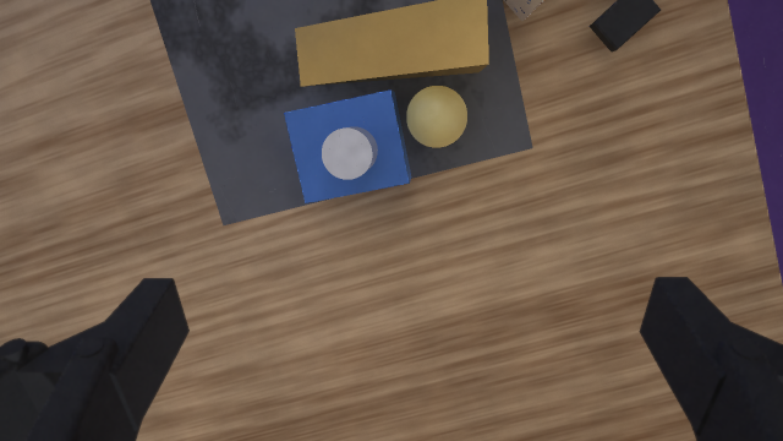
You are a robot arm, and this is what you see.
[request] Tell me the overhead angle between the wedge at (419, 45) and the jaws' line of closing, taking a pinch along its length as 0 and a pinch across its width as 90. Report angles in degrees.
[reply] 3°.
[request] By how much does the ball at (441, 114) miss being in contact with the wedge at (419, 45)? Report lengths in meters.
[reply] 0.009 m.
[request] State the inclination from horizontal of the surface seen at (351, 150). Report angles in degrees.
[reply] 0°.
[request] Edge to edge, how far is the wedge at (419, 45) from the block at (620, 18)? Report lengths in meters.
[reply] 0.084 m.
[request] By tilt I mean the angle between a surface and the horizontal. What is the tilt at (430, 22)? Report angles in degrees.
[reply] 27°.
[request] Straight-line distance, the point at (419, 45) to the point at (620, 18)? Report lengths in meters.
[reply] 0.154 m.
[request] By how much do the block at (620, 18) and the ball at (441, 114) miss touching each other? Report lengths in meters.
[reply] 0.111 m.
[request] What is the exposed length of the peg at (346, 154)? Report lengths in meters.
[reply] 0.036 m.
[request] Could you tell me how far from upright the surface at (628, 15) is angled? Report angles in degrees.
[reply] 90°.
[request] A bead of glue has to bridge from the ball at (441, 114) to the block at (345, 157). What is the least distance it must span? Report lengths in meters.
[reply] 0.006 m.
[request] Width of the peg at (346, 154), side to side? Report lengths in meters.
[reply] 0.035 m.
